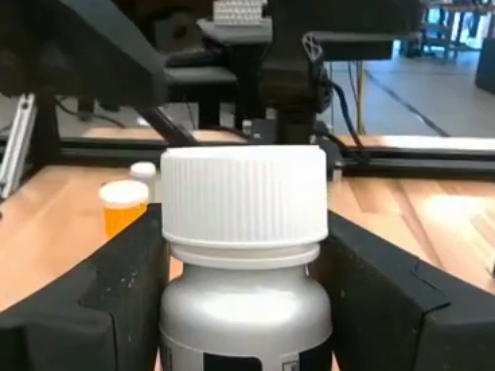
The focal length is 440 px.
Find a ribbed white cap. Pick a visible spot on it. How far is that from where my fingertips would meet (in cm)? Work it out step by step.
Where the fingertips would meet: at (244, 220), depth ≈ 10.9 cm
Ribbed white cap: at (245, 191), depth ≈ 7.7 cm
Ahead = object depth - fingertip depth = 7.7 - 10.9 = -3.2 cm
Right of the fingertips ≈ -0.3 cm
Down from the fingertips ≈ -1.0 cm
Distance = sqrt(ahead^2 + right^2 + down^2) = sqrt((-3.2)^2 + (-0.3)^2 + (-1.0)^2) = 3.4 cm
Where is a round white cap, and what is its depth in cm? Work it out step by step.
Position in the image: (121, 192)
Opposite edges: (98, 194), (148, 194)
Size in pixels = 148 - 98 = 50 px
Real size ≈ 4.5 cm
Depth = focal length * real size / size in pixels = 440 * 4.5 / 50 = 39.6 cm
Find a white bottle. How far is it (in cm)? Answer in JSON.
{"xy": [245, 311], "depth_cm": 7.5}
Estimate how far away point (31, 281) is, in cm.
38.8
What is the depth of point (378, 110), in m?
3.836
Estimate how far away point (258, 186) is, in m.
0.078
